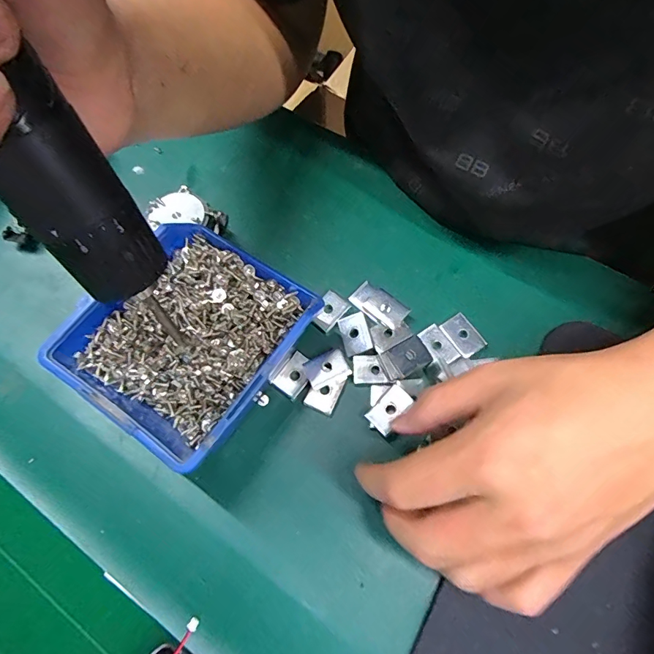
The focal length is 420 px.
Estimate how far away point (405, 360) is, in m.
0.27
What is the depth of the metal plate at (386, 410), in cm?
26.3
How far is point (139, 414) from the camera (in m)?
0.23
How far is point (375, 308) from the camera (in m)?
0.29
